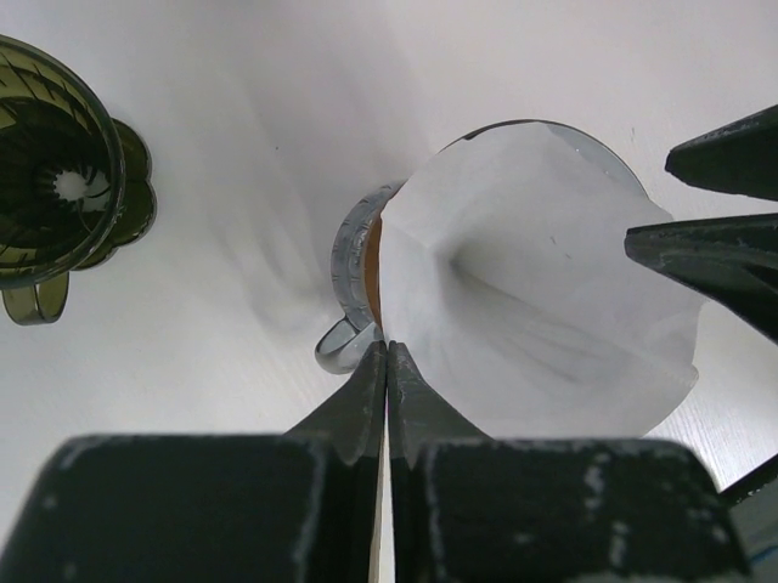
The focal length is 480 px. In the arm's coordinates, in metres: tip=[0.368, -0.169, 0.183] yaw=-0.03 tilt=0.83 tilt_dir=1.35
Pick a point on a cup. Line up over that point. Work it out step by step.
Cup: at (77, 194)
Going straight down, the gripper lands at: (338, 304)
Error right in the picture: about -0.152 m
Error up in the picture: about 0.068 m
Picture right, in the arm's axes = (cos(yaw), sin(yaw)) = (cos(-0.03), sin(-0.03)) = (1.000, -0.030)
Picture up, in the arm's axes = (-sin(yaw), cos(yaw)) = (0.030, 1.000)
Move = error right * picture right + error up * picture up = -0.152 * (1.000, -0.030) + 0.068 * (0.030, 1.000) = (-0.150, 0.073) m
Target = tip + move = (0.368, -0.169) + (-0.150, 0.073) = (0.218, -0.096) m
Distance to move = sqrt((-0.150)^2 + 0.073^2) = 0.167 m
Lined up to begin with (within 0.02 m)? 0.167 >= 0.02, so no
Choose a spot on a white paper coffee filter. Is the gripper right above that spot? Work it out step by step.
White paper coffee filter: at (523, 310)
Going straight down, the gripper lands at: (338, 304)
Error right in the picture: about 0.071 m
Error up in the picture: about 0.007 m
Picture right, in the arm's axes = (cos(yaw), sin(yaw)) = (cos(-0.03), sin(-0.03)) = (1.000, -0.030)
Picture up, in the arm's axes = (-sin(yaw), cos(yaw)) = (0.030, 1.000)
Move = error right * picture right + error up * picture up = 0.071 * (1.000, -0.030) + 0.007 * (0.030, 1.000) = (0.071, 0.005) m
Target = tip + move = (0.368, -0.169) + (0.071, 0.005) = (0.439, -0.164) m
Distance to move = sqrt(0.071^2 + 0.005^2) = 0.071 m
Lined up (within 0.02 m)? 0.071 >= 0.02, so no
